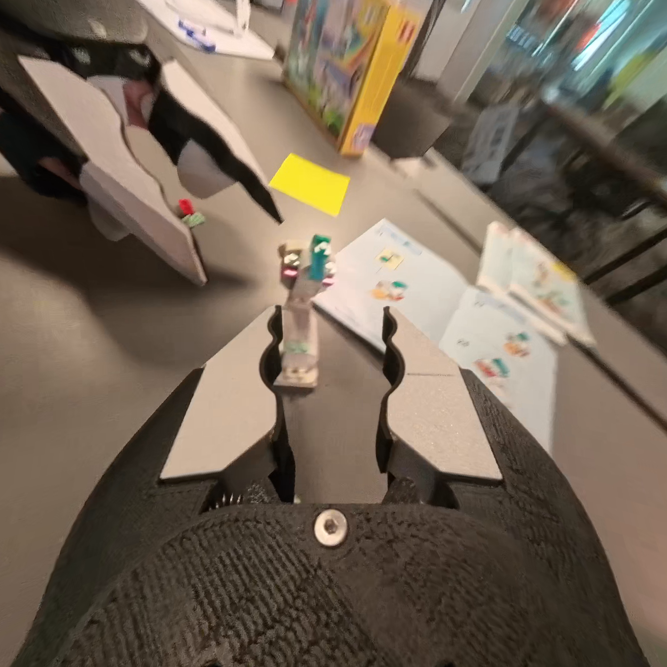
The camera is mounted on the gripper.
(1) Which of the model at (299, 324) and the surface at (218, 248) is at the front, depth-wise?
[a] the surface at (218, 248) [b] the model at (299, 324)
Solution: b
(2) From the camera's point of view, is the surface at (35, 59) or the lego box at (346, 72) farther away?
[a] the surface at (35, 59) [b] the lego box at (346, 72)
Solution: b
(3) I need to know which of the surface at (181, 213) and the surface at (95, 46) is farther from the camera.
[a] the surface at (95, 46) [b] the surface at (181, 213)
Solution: b
